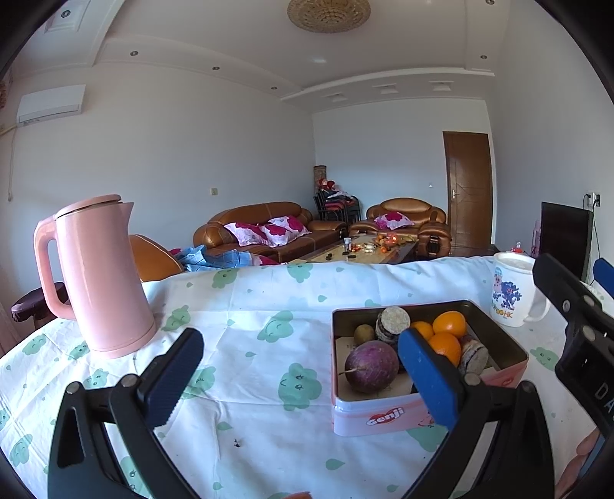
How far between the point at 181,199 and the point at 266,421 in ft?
9.08

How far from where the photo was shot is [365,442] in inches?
5.77

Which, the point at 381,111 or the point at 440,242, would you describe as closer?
the point at 440,242

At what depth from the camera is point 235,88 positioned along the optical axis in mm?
2740

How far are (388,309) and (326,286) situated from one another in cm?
13.4

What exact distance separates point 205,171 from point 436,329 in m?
3.03

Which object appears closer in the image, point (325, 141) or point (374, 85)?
point (374, 85)

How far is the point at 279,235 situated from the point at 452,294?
8.214 feet

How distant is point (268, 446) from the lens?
149mm

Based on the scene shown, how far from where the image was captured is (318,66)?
2.51 meters

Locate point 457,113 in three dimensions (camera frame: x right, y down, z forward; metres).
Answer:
(2.849, -2.696, 2.894)

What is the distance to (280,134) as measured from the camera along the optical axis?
369.7 cm

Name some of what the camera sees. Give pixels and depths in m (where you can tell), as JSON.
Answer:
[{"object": "pink kettle", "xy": [102, 276], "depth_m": 0.241}, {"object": "cloth-covered table", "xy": [261, 384], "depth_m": 0.227}, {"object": "white mug", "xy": [512, 294]}, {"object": "small brownish-green fruit", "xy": [363, 333], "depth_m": 0.272}, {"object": "purple round fruit", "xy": [371, 367], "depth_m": 0.183}]

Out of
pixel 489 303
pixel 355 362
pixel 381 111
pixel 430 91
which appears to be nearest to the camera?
pixel 355 362

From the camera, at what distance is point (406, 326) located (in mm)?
244

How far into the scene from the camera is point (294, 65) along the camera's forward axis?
2.48 metres

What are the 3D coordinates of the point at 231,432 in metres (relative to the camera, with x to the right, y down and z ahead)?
(-0.061, 0.150, 0.161)

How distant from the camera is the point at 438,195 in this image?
11.676ft
